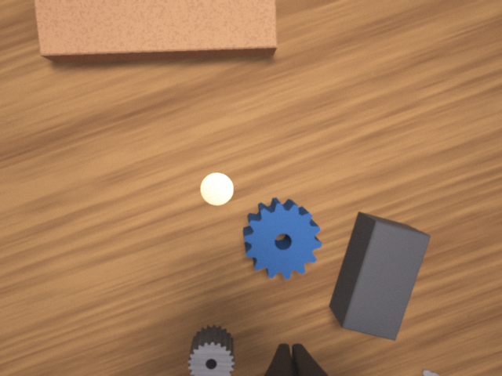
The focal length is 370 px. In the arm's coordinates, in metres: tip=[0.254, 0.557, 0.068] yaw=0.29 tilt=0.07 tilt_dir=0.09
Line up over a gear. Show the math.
Gear: pixel (285, 247)
Where the gripper would land: (261, 249)
Offset right in the picture ≈ 0.016 m
Offset up in the picture ≈ 0.001 m
Picture right, in the arm's axes = (cos(yaw), sin(yaw)) = (cos(0.29), sin(0.29)) = (0.958, 0.286)
Picture up, in the arm's axes = (-sin(yaw), cos(yaw)) = (-0.286, 0.958)
Move = offset right · picture right + offset up · picture up = 0.016 · (0.958, 0.286) + 0.001 · (-0.286, 0.958) = (0.015, 0.006) m
New position = tip + move = (0.254, 0.557) + (0.015, 0.006) = (0.269, 0.563) m
Length of the move = √(0.015² + 0.006²) = 0.016 m
Lined up to begin with (within 0.02 m)? 0.016 < 0.02, so yes
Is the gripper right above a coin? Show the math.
Coin: pixel (216, 189)
Where the gripper would land: (261, 249)
Offset right in the picture ≈ -0.026 m
Offset up in the picture ≈ 0.035 m
Picture right, in the arm's axes = (cos(yaw), sin(yaw)) = (cos(0.29), sin(0.29)) = (0.958, 0.286)
Picture up, in the arm's axes = (-sin(yaw), cos(yaw)) = (-0.286, 0.958)
Move = offset right · picture right + offset up · picture up = -0.026 · (0.958, 0.286) + 0.035 · (-0.286, 0.958) = (-0.035, 0.026) m
New position = tip + move = (0.254, 0.557) + (-0.035, 0.026) = (0.219, 0.583) m
Length of the move = √((-0.035)² + 0.026²) = 0.044 m
Lined up (within 0.02 m)? 0.044 ≥ 0.02, so no
